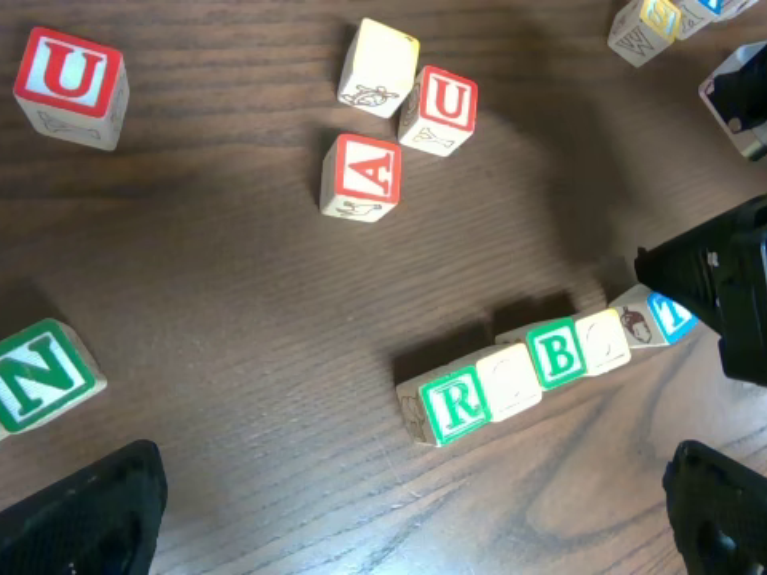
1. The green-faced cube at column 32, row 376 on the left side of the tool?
Yes
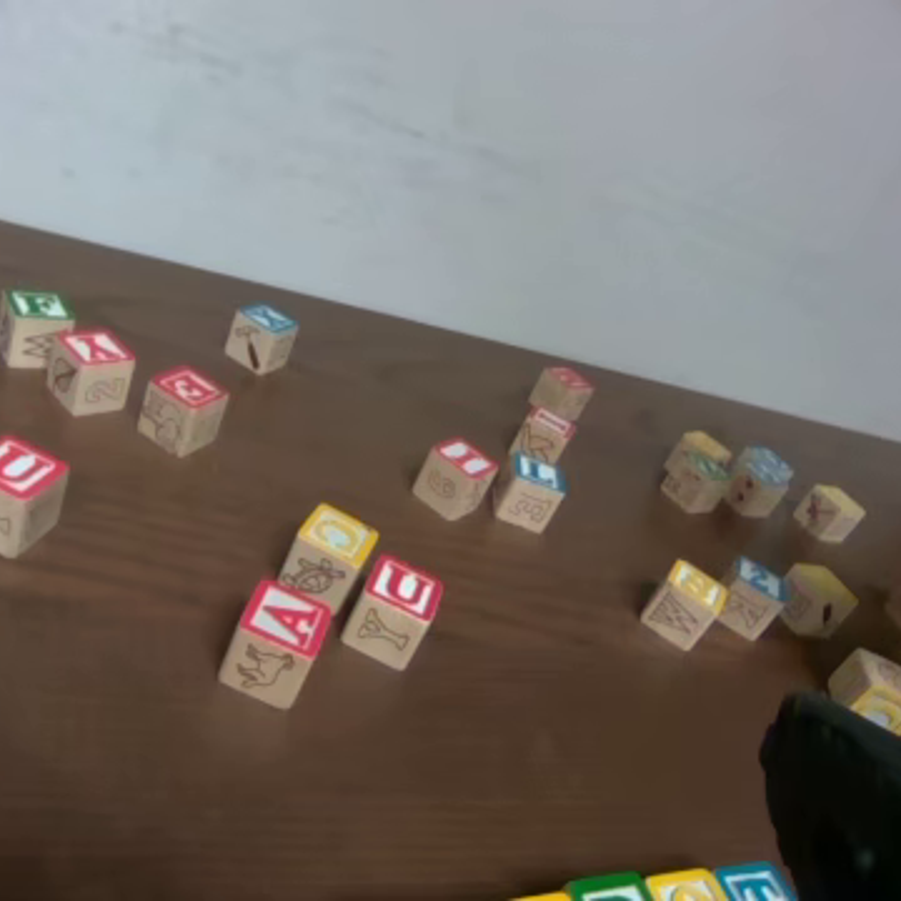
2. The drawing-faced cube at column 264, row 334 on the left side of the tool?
Yes
